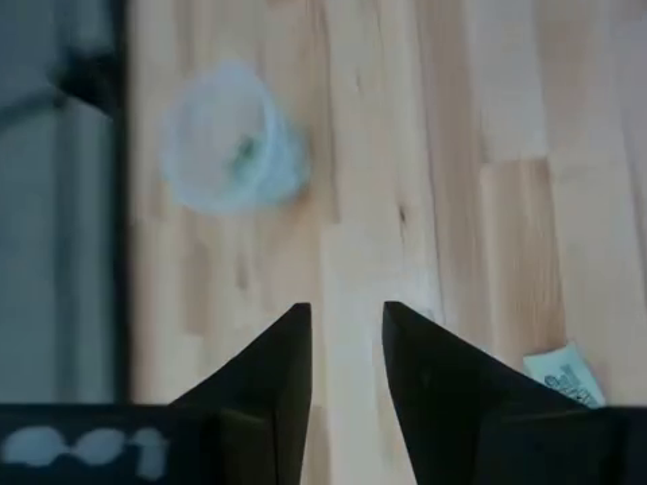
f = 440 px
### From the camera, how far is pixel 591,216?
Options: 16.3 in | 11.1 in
11.1 in

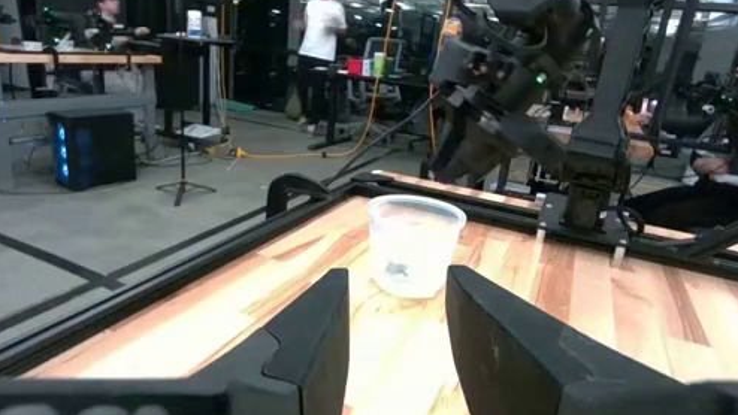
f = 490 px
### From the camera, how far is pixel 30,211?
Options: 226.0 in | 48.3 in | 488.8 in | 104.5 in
104.5 in

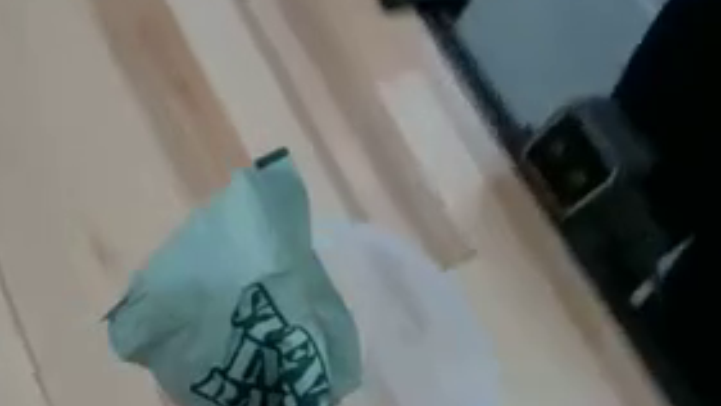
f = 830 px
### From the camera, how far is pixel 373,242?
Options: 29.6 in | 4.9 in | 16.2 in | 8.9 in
16.2 in

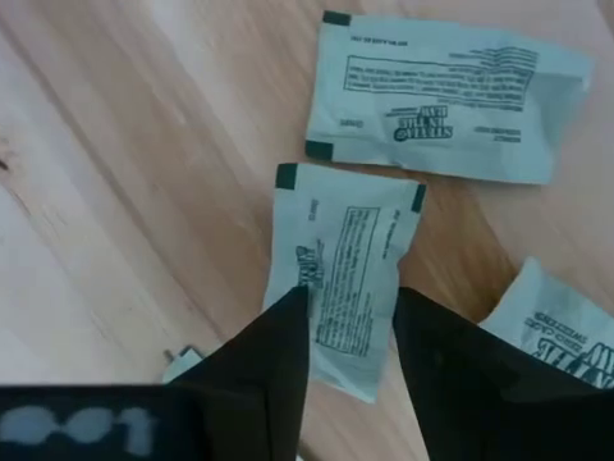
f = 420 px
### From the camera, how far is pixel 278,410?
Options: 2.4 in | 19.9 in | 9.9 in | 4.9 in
2.4 in

